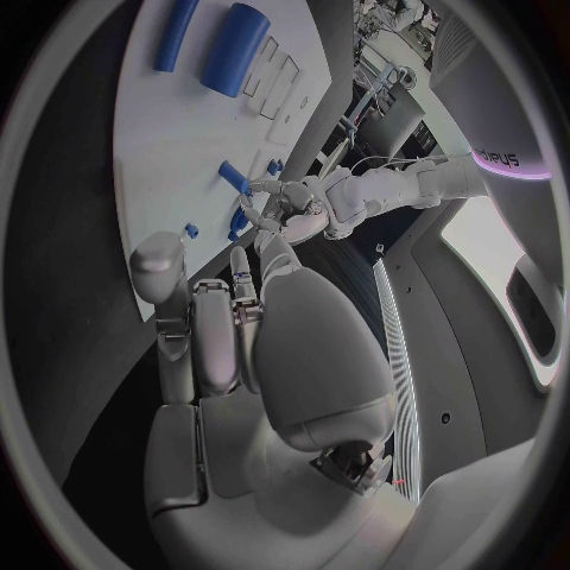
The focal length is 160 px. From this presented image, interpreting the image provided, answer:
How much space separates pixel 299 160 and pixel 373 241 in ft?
11.031

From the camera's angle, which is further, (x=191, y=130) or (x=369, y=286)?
(x=369, y=286)

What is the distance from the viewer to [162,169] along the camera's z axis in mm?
102

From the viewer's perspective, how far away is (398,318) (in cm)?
185.1

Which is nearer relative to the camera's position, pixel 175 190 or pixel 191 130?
pixel 191 130

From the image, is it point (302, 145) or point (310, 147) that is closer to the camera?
point (302, 145)

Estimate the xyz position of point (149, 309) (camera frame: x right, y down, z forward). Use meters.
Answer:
(-0.206, 0.031, 0.196)

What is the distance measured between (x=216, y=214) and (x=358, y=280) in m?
2.332

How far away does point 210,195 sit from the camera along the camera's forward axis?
187 mm

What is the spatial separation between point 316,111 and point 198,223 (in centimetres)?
35.9

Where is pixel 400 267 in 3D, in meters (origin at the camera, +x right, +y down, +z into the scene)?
(2.120, -0.236, 2.365)

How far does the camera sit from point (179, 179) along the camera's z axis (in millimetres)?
127

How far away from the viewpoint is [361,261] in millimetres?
2791

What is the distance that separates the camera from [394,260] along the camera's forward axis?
2.652 meters

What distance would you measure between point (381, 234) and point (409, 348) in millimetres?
2230

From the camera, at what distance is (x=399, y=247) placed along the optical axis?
8.764ft

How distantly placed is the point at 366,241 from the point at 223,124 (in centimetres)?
363.4

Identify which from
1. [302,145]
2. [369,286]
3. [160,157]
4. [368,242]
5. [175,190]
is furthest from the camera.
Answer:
[368,242]

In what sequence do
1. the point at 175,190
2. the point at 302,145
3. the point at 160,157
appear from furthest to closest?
the point at 302,145
the point at 175,190
the point at 160,157

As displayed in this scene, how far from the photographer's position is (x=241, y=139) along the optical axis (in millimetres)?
175

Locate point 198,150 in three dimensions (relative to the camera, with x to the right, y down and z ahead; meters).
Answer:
(-0.084, -0.110, 0.128)

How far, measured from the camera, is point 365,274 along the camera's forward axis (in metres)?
2.553

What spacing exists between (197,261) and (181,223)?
0.114 metres
